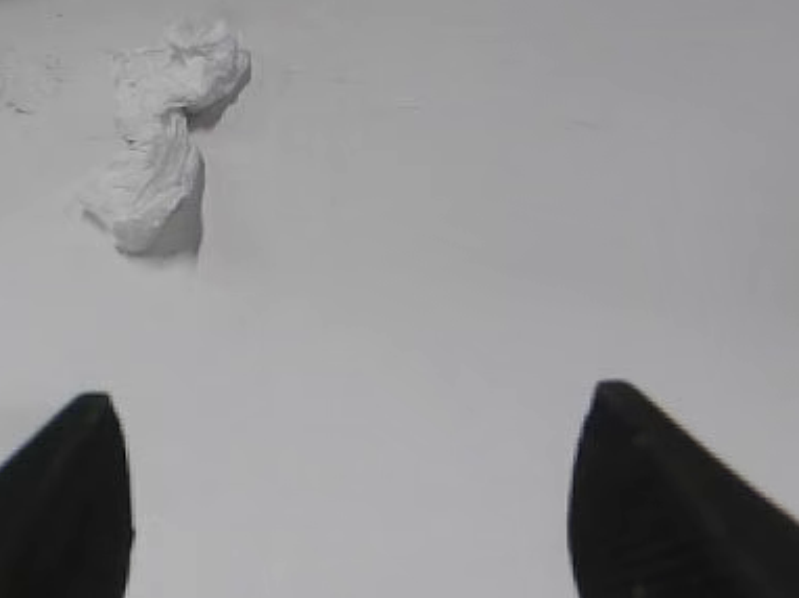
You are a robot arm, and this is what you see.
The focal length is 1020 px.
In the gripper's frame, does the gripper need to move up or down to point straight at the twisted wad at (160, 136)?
Down.

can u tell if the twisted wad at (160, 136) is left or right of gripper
Left.

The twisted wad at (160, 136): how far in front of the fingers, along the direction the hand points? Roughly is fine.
About 31 centimeters.

